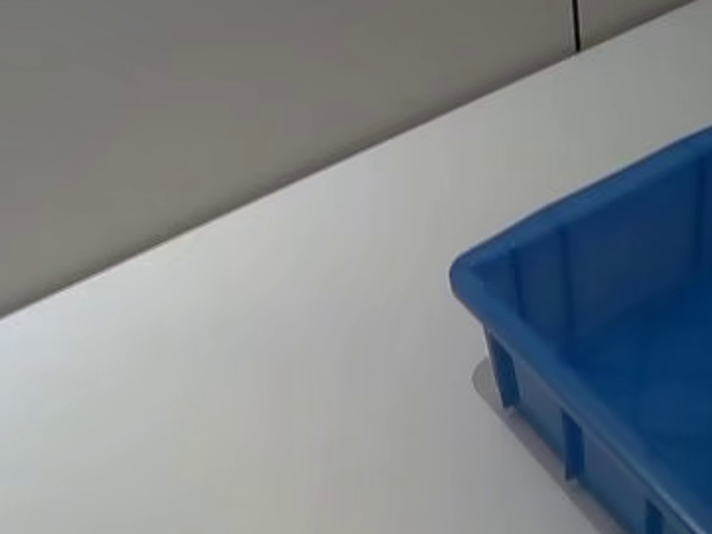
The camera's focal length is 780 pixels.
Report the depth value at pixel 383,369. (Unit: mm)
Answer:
It's about 369 millimeters away.
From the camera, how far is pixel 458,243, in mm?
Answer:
It's 425 millimeters away.
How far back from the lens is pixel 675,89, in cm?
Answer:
Pixel 675,89 sits about 49.4 centimeters away.
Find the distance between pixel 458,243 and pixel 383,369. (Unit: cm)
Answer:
The distance is about 9.4 centimeters.
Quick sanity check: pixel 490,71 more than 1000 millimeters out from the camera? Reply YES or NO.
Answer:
NO.
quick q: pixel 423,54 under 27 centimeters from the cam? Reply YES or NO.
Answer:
NO.
